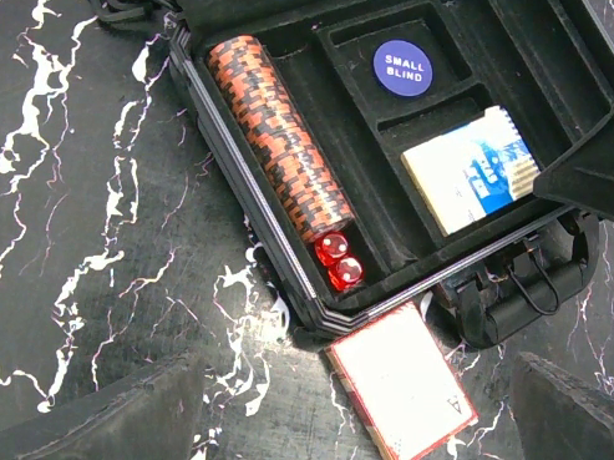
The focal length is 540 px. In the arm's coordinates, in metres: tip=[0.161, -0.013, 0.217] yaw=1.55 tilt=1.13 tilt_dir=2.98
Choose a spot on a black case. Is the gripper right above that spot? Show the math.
Black case: pixel (518, 49)
Going straight down, the gripper lands at: (262, 396)
Offset right in the picture: about 0.183 m
Offset up in the picture: about 0.274 m
Picture right, in the arm's axes = (cos(yaw), sin(yaw)) = (cos(1.55), sin(1.55)) = (0.021, 1.000)
Picture up, in the arm's axes = (-sin(yaw), cos(yaw)) = (-1.000, 0.021)
Move = offset right * picture right + offset up * picture up = 0.183 * (0.021, 1.000) + 0.274 * (-1.000, 0.021) = (-0.270, 0.189) m
Goal = tip + move = (0.161, -0.013) + (-0.270, 0.189) = (-0.109, 0.176) m
Distance to move = sqrt((-0.270)^2 + 0.189^2) = 0.330 m
Lined up (within 0.02 m)? 0.330 >= 0.02, so no
